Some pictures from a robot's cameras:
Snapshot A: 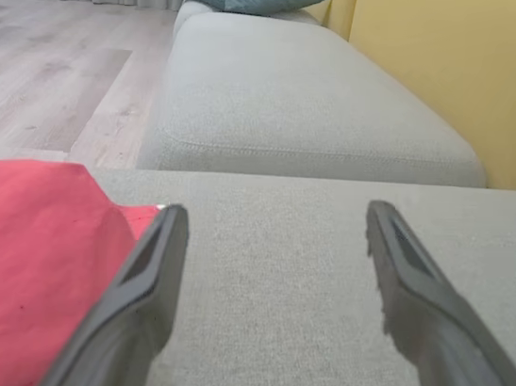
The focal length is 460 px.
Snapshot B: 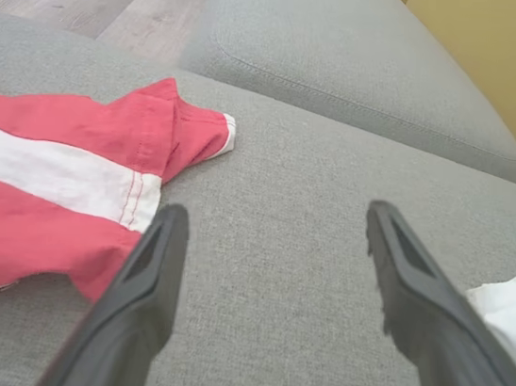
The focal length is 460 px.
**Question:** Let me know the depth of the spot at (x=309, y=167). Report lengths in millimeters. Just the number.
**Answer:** 357

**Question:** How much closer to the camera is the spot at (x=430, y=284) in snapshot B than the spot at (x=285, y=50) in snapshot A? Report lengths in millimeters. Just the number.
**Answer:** 1061

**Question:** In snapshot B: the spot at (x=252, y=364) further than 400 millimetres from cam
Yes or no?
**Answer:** No.

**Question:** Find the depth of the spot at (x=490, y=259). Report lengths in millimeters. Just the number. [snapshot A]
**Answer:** 400

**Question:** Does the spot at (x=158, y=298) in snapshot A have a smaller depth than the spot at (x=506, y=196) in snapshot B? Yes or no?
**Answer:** Yes.

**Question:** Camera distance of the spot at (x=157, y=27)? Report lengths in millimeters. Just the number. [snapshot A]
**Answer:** 2988

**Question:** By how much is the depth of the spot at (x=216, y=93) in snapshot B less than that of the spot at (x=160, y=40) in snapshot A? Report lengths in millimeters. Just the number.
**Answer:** 2234

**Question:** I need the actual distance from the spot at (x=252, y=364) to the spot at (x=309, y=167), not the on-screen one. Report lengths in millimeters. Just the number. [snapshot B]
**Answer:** 179

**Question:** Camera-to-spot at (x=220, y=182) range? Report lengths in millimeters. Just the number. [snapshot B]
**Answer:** 304

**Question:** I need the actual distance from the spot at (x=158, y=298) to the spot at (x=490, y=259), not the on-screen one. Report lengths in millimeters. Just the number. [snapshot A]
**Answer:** 390

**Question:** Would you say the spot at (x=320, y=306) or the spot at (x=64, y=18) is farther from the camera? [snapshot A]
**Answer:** spot at (x=64, y=18)

